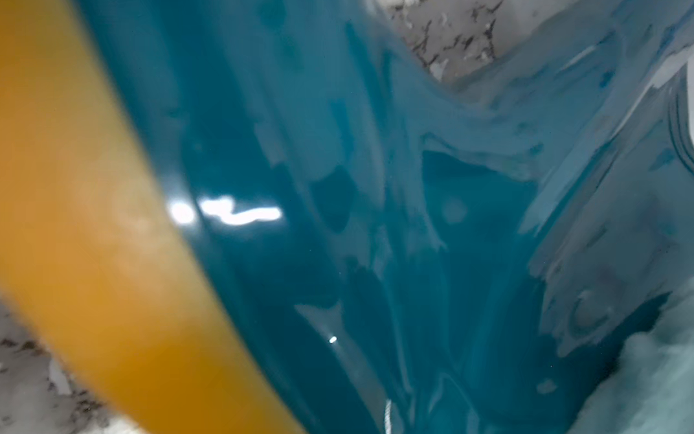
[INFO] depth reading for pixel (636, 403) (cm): 14.2
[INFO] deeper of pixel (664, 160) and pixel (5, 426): pixel (664, 160)
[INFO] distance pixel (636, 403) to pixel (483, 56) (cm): 12.1
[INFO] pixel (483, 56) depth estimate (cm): 16.0
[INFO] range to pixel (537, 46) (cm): 16.8
